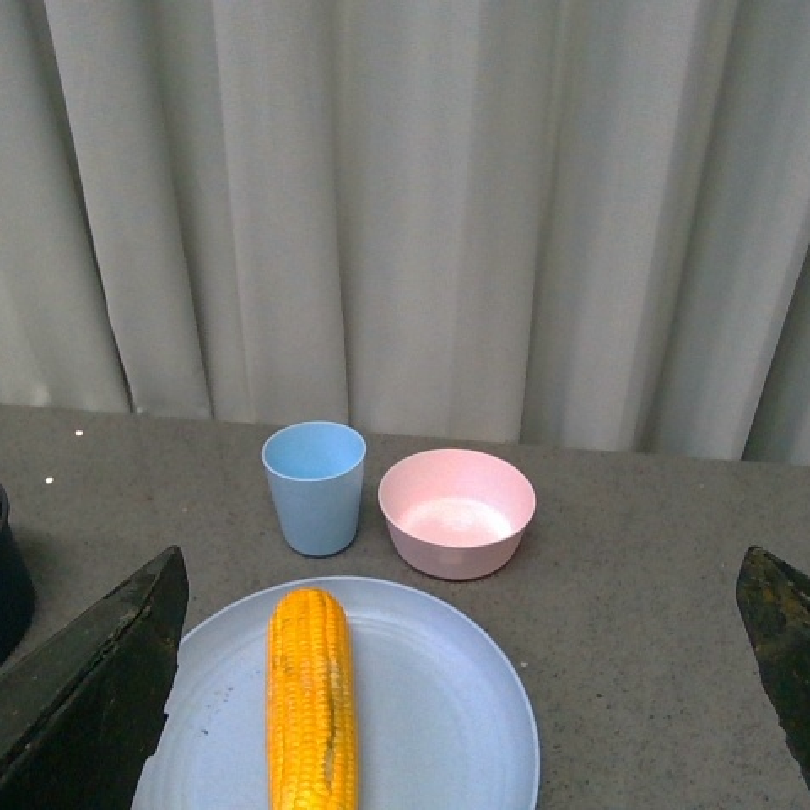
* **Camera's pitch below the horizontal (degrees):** 30
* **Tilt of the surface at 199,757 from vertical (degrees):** 85
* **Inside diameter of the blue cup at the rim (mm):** 69
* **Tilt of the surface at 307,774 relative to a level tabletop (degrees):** 3
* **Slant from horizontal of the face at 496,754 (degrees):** 26
